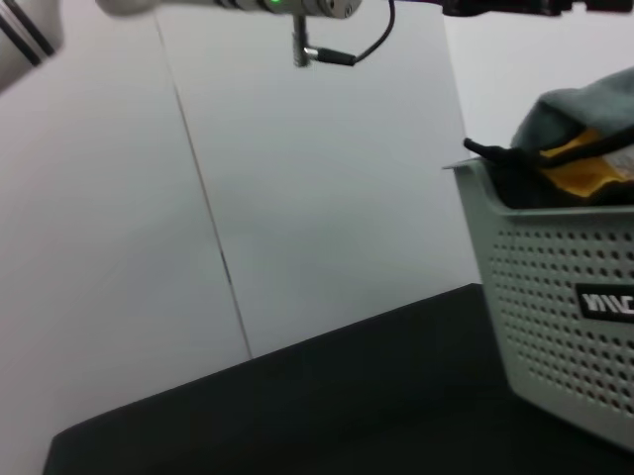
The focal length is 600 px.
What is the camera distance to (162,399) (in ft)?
2.312

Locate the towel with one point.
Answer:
[580, 168]

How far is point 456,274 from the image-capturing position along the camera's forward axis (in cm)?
89.8

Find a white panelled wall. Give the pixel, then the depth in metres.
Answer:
(297,198), 0.799 metres

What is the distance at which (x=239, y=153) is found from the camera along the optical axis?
0.768 m

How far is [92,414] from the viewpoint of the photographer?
71.5 cm

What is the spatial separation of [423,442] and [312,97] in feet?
1.632

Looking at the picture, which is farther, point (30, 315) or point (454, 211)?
point (454, 211)

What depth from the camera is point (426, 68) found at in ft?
2.833

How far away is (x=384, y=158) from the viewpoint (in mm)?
844

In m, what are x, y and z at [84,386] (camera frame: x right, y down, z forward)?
(-0.281, 0.174, 0.712)

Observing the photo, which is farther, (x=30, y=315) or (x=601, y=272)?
(x=30, y=315)

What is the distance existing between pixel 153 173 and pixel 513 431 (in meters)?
0.504

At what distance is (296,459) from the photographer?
47.8 centimetres

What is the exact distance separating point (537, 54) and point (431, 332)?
35.8cm

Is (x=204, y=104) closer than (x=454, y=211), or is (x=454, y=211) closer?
(x=204, y=104)

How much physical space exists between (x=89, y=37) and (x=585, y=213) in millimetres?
591

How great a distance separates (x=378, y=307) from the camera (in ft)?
2.789

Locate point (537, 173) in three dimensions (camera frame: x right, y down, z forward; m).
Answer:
(0.138, -0.042, 0.390)

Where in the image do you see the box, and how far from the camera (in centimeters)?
(555, 297), 38.2 centimeters
